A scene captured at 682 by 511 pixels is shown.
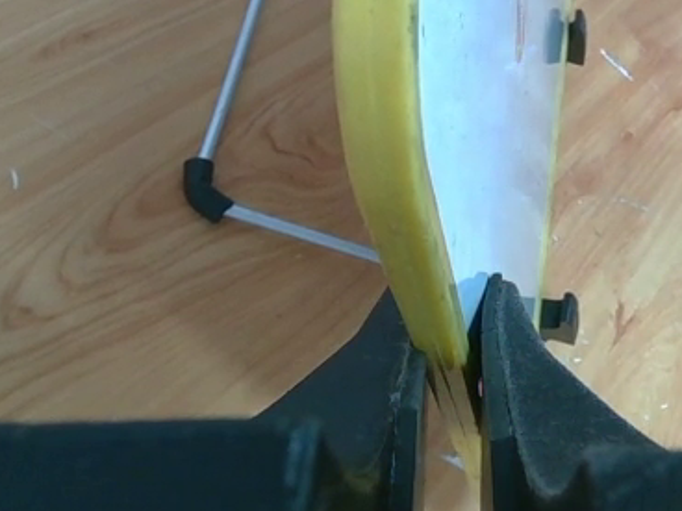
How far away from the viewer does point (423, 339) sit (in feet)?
0.344

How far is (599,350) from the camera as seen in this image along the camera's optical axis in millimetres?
367

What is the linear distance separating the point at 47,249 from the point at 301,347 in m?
0.093

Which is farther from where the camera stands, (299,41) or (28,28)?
(299,41)

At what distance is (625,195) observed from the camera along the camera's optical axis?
41.0 centimetres

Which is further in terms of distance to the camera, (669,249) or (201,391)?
(669,249)

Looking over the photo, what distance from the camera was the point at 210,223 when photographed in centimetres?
30.6

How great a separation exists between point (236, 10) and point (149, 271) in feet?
0.399

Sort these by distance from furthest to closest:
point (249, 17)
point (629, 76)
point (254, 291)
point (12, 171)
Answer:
point (629, 76)
point (249, 17)
point (254, 291)
point (12, 171)

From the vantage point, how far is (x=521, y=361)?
0.098 metres

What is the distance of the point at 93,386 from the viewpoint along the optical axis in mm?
273

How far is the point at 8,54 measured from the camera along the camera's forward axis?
295mm

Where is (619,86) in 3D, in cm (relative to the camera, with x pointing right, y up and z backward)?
(16.0, 9.7, -43.8)

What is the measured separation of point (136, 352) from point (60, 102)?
9.3 cm

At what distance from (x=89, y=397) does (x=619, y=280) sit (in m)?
0.248

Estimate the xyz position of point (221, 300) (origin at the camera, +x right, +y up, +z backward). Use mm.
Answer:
(-42, -16, -299)

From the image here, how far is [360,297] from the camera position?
324 mm

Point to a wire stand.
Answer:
[230, 93]
